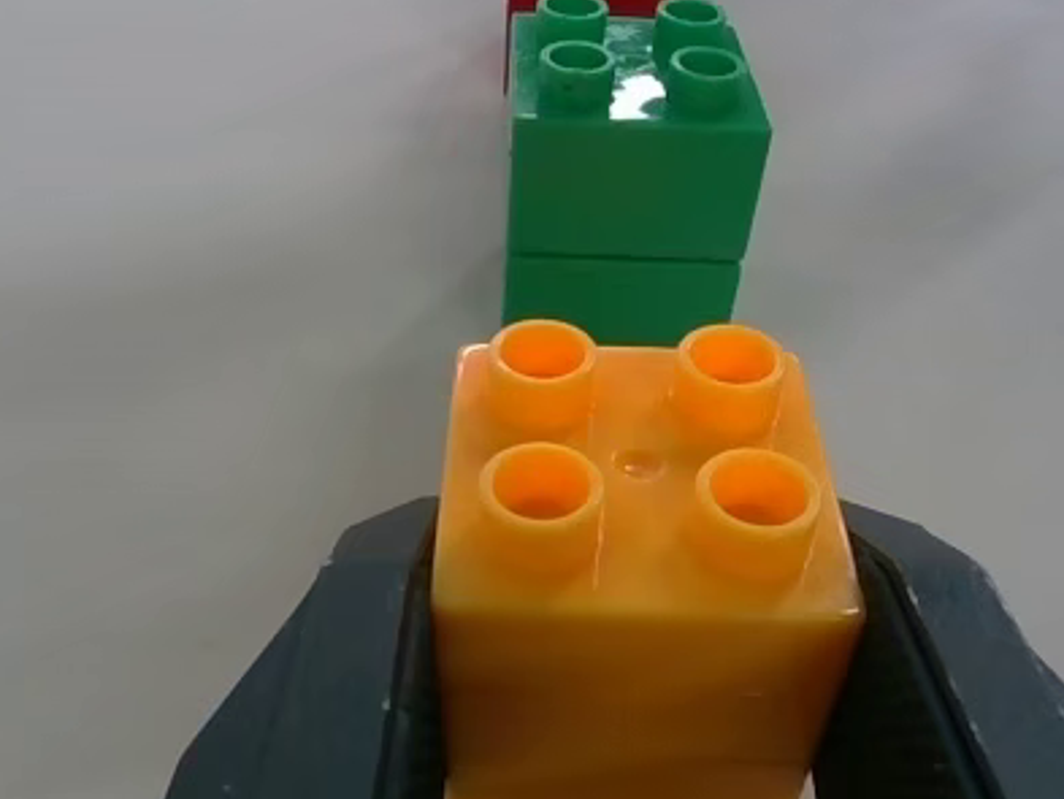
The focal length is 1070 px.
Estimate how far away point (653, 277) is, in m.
0.144
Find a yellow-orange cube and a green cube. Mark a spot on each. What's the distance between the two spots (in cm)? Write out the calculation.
Yellow-orange cube: at (643, 594), depth ≈ 7.5 cm
Green cube: at (643, 134), depth ≈ 13.5 cm
Gap in the image plane ≈ 5.1 cm
Depth gap = 13.5 − 7.5 = 6.0 cm
Total distance = √(gap in the image plane² + depth gap²) = √(5.1² + 6.0²) = 7.9 cm
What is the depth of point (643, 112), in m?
0.137
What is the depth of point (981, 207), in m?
0.188
